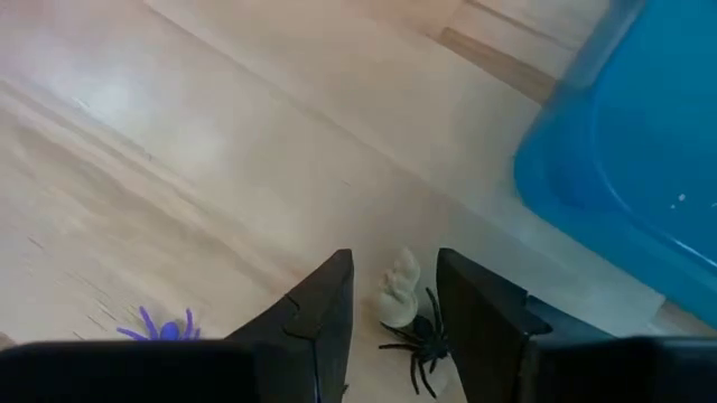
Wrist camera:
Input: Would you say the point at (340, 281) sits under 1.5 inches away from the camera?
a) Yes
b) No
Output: b
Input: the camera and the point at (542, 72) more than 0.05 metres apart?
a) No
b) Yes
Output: b
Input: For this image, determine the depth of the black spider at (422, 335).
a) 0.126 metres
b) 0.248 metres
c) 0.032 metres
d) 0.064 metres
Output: a
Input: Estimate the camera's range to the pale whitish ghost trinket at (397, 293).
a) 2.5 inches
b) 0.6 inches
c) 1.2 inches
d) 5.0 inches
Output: d
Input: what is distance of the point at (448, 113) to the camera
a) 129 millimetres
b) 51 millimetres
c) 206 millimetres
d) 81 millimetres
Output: a
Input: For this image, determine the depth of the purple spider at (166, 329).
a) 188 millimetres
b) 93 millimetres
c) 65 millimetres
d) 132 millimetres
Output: d
